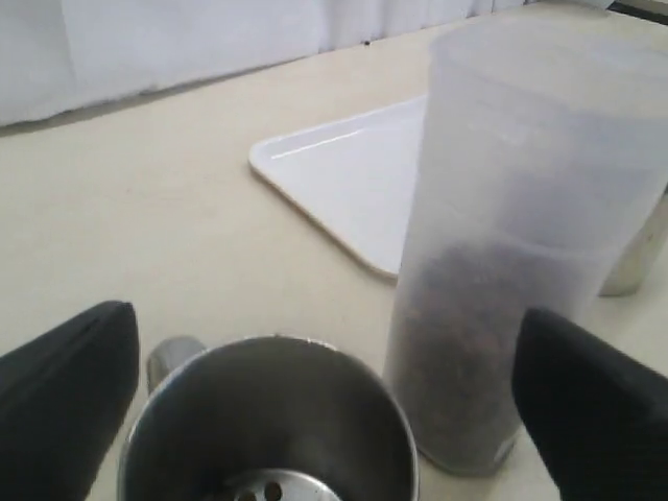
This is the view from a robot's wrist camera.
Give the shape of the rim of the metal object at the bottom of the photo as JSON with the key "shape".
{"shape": "round"}
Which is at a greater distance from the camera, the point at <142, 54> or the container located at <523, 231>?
point at <142, 54>
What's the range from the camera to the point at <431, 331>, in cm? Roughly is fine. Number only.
19
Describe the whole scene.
A pale cream tabletop holds a tall translucent container with dark contents in its lower part, and a flat white tray lies behind it. A round, open metal object sits at the bottom between two dark, blurry gripper fingers. A whitish sheet-like surface runs along the back edge of the table.
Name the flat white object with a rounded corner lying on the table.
A white tray
